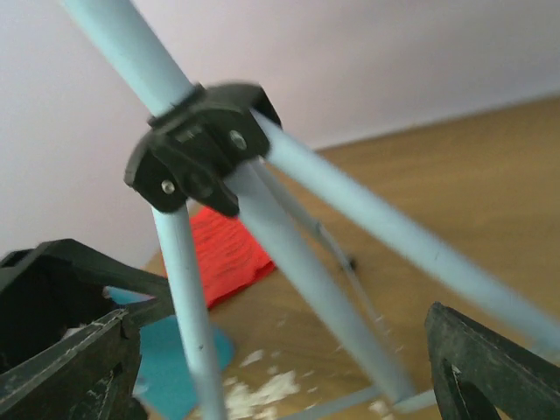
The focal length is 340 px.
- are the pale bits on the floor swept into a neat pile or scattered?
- scattered about
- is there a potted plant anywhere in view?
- no, there's no potted plant in view.
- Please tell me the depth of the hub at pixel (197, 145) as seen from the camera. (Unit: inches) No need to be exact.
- It's 5 in away.
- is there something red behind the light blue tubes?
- yes, there is
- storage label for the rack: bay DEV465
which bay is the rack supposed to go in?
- it's supposed to go in bay DEV465.
